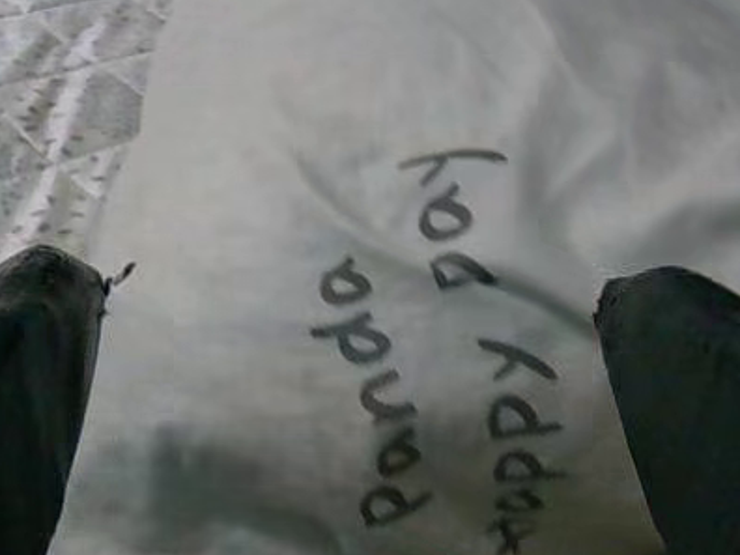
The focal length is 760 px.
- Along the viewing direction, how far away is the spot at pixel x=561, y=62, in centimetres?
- 27.1 centimetres
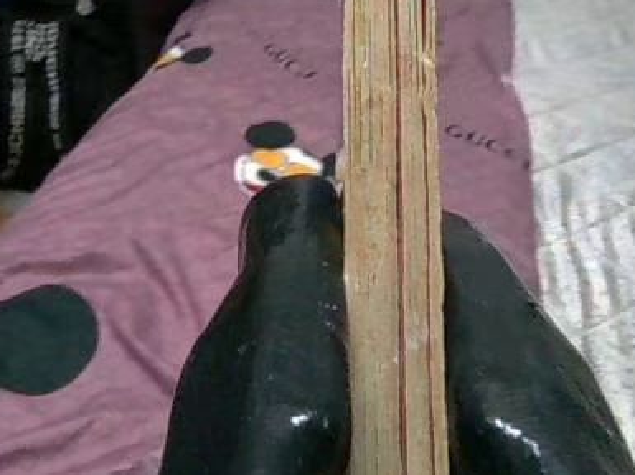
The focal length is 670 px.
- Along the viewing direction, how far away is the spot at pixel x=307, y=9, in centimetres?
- 97.0 centimetres
